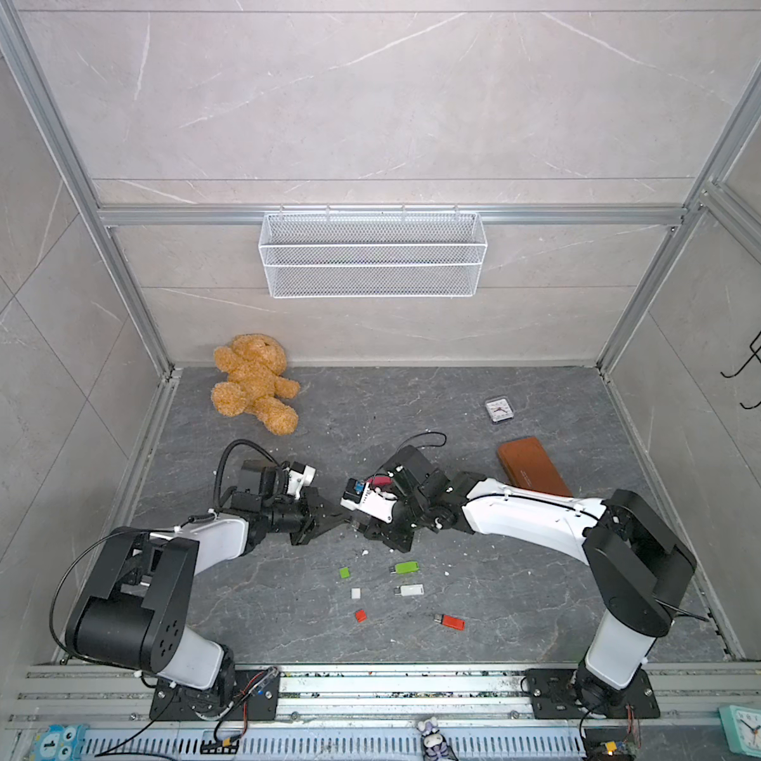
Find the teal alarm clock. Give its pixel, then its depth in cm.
(751, 734), 70.2 cm
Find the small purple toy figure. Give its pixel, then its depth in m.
(434, 746), 0.683 m
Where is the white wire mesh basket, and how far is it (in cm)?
(294, 262), 95.4 cm
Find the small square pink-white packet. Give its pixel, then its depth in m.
(500, 409), 1.112 m
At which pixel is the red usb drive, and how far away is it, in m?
(453, 623), 0.821 m
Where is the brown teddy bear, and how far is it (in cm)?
(254, 364), 111.3 cm
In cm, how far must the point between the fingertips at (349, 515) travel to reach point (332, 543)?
9.2
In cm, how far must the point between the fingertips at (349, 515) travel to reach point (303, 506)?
10.3
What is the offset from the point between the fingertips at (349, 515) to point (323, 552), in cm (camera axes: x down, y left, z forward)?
8.1, 5.2, 3.8
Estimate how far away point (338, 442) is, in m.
1.076
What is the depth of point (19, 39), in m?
0.710
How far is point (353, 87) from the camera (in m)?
0.771
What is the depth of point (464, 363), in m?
1.256
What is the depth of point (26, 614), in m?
0.774
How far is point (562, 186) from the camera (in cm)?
90.2
